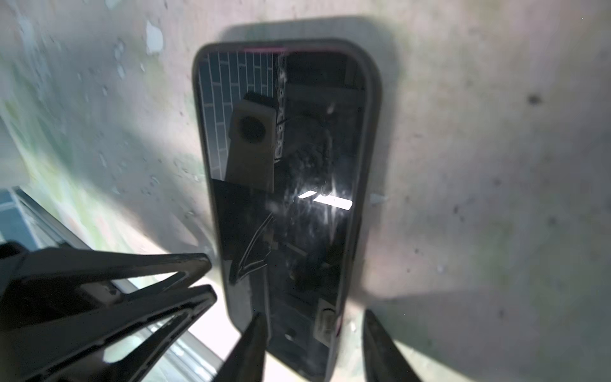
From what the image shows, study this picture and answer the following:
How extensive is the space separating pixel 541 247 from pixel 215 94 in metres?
0.117

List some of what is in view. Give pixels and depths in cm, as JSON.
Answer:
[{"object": "glossy screen", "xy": [284, 198], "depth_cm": 8.9}]

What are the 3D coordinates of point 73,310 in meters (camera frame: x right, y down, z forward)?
(-0.108, 0.047, 0.097)

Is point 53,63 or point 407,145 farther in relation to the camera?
point 53,63

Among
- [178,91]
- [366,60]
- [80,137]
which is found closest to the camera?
[366,60]

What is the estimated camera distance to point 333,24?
0.067 m

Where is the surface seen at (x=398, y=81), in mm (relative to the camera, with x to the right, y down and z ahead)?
(26, -33, 63)

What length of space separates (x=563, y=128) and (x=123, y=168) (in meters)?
0.235

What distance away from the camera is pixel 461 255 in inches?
2.76

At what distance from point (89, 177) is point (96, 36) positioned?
13.7 cm

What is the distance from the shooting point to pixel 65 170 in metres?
0.238

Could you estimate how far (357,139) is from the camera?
0.225 feet

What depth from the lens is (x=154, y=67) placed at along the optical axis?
113mm

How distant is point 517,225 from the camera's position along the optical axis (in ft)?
0.199

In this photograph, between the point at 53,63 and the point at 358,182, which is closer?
the point at 358,182

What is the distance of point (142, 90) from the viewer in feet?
0.408

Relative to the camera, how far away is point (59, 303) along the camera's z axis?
0.308ft

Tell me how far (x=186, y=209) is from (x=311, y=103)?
115mm
